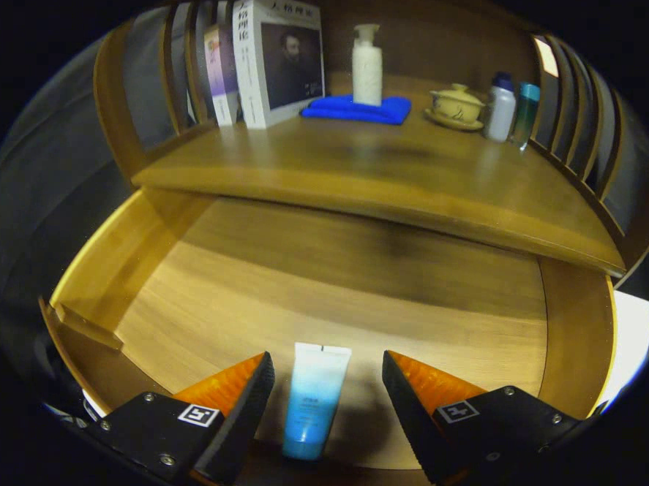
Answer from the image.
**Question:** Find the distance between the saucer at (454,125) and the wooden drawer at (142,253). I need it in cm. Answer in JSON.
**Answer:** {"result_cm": 45.2}

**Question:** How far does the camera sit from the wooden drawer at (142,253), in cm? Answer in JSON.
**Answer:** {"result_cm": 23.4}

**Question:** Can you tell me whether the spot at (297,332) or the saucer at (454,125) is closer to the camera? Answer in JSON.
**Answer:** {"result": "spot at (297,332)"}

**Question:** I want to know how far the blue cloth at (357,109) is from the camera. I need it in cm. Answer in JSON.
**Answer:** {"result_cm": 27.3}

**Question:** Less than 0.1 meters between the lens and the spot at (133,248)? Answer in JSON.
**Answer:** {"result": false}

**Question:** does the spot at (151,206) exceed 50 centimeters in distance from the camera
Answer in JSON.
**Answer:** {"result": false}

